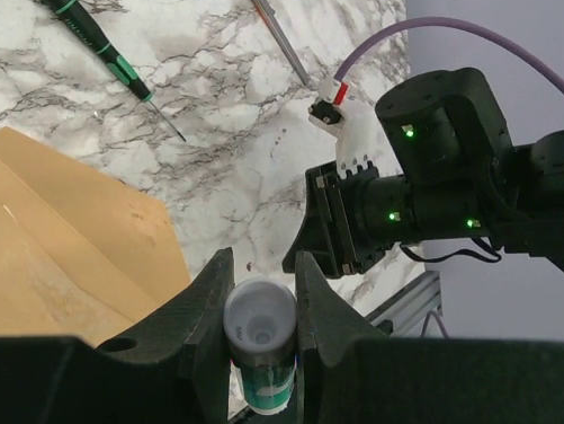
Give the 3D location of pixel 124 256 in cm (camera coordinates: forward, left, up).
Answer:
(34.3, 12.2, -3.4)

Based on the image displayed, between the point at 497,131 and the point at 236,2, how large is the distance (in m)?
0.29

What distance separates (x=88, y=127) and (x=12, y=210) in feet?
0.26

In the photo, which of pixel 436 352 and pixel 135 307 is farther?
pixel 135 307

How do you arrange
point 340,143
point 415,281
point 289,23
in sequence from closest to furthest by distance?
point 340,143 → point 289,23 → point 415,281

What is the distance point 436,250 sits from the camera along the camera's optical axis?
835mm

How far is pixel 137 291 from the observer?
13.80 inches

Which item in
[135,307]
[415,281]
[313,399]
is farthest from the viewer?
[415,281]

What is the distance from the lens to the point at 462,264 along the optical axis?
0.82 meters

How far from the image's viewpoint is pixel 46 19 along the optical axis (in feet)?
0.98

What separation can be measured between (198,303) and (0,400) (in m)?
0.07

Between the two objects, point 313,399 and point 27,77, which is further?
point 27,77

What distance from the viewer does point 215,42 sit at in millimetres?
416

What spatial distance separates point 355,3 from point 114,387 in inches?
26.44

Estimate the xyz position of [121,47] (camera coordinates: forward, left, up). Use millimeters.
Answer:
(341, 125, 128)

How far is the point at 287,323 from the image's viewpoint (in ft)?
0.28

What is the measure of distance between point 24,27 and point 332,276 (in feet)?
0.99

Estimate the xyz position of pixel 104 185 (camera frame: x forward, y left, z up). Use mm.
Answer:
(323, 130, 19)

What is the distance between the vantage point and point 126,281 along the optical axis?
344mm

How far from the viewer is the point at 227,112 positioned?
1.410ft

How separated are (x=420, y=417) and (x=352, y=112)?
1.182 feet

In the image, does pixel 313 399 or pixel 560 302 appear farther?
pixel 560 302

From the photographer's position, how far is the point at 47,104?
0.983ft
